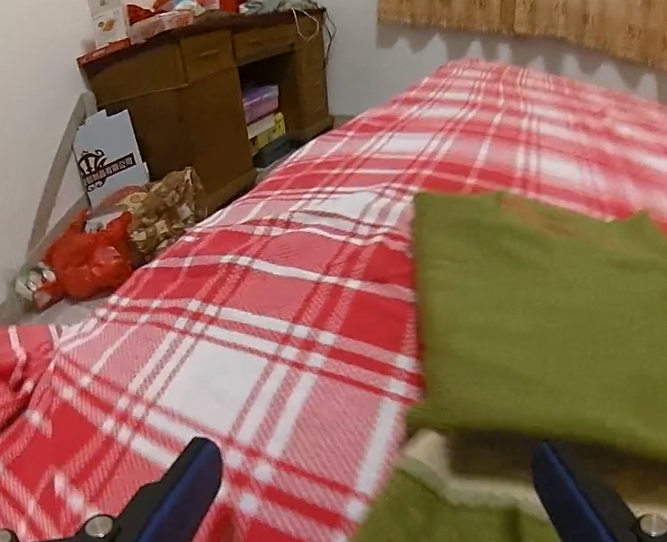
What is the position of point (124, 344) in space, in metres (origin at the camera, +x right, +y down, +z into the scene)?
(-0.122, 0.038, 0.208)

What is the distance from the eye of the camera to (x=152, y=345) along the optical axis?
0.665 ft

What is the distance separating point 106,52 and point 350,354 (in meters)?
1.61

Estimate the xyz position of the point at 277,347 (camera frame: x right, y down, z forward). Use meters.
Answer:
(-0.027, 0.036, 0.190)

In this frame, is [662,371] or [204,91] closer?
[662,371]

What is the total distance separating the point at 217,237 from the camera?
292mm

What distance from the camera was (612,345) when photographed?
0.499 feet

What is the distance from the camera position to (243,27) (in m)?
1.39

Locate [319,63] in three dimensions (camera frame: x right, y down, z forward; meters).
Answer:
(-0.096, -1.121, 1.959)

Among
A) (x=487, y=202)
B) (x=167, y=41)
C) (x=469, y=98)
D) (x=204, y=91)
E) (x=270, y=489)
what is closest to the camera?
(x=270, y=489)

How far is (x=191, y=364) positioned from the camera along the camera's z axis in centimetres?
18.7

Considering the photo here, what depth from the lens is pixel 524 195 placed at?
0.30m

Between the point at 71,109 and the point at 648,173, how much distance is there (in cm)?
180.3

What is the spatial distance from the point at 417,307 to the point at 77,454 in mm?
185

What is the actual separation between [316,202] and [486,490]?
241 mm

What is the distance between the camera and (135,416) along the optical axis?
16.5 centimetres

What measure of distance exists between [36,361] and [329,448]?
0.751 ft

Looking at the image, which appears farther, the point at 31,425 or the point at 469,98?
the point at 469,98

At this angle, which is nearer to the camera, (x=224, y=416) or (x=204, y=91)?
(x=224, y=416)

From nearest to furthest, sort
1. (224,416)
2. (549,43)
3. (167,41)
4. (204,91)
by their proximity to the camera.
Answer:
1. (224,416)
2. (167,41)
3. (204,91)
4. (549,43)

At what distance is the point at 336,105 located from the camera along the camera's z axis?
2.22 meters

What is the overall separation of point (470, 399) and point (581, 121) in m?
0.64

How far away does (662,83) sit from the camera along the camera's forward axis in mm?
1323
